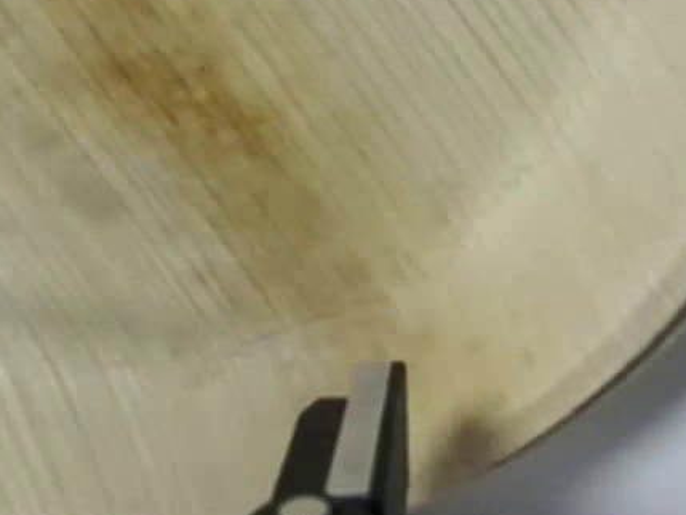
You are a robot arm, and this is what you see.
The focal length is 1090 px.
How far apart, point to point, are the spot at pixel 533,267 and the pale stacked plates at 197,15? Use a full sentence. The distance separating the spot at pixel 533,267 and the pale stacked plates at 197,15 is roughly 7.1 centimeters.
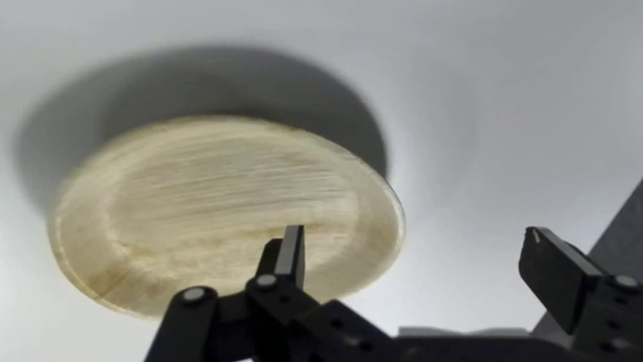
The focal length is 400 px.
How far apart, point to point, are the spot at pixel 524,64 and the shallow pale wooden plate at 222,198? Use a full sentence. The distance separating the spot at pixel 524,64 and the shallow pale wooden plate at 222,198 is roughly 22.2 centimeters.
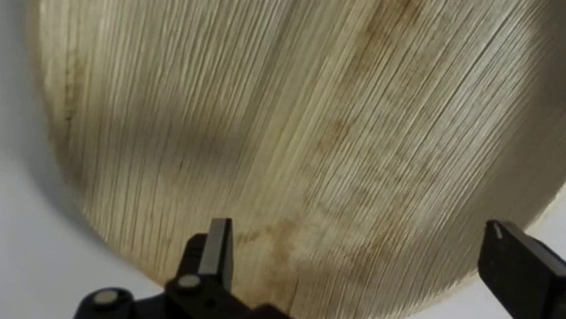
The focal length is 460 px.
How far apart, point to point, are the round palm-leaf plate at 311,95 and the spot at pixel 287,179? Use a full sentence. The distance separating the round palm-leaf plate at 311,95 and the spot at pixel 287,179 is roughly 4.4 centimeters.
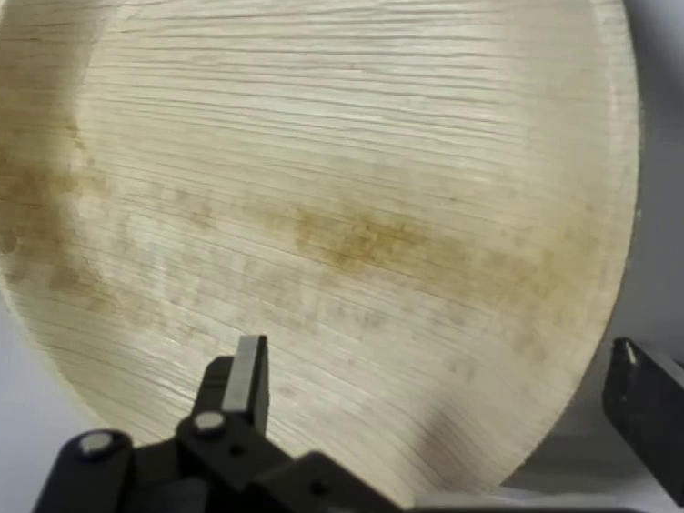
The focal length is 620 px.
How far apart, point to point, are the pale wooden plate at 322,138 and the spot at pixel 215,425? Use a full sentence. The distance separating the pale wooden plate at 322,138 and the spot at pixel 215,425 is roughly 13.0 centimeters.
